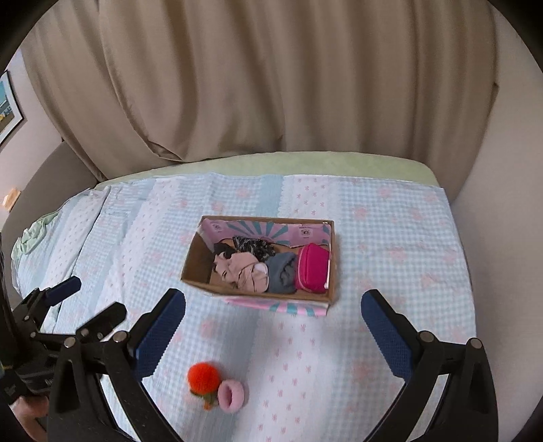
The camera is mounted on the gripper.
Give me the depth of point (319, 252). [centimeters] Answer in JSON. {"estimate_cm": 40.7}
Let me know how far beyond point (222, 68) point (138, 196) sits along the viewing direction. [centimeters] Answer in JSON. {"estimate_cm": 22.9}
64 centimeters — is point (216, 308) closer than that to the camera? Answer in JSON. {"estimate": true}
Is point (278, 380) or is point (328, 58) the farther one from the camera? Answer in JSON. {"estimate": "point (328, 58)"}
